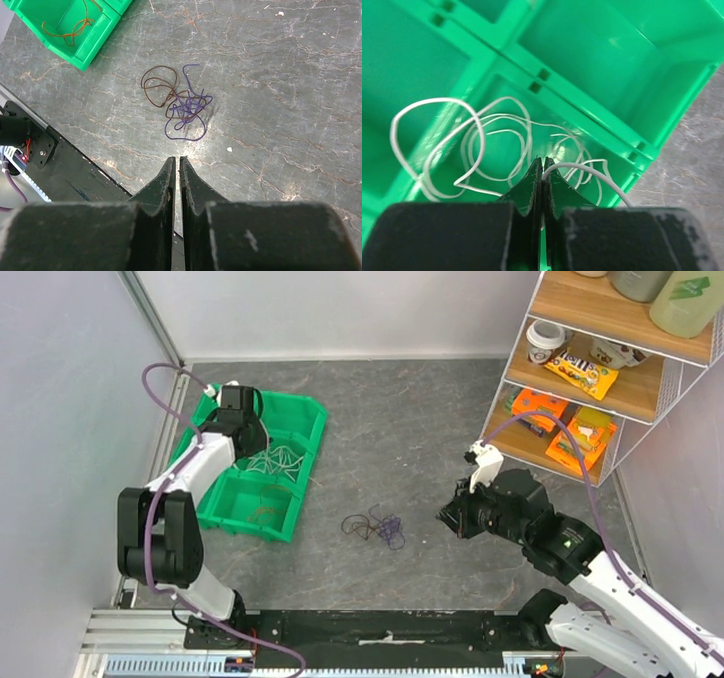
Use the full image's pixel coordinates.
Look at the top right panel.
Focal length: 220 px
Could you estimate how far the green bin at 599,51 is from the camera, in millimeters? Around 220mm
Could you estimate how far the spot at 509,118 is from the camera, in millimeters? Around 211mm
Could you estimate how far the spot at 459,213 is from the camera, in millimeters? Around 33mm
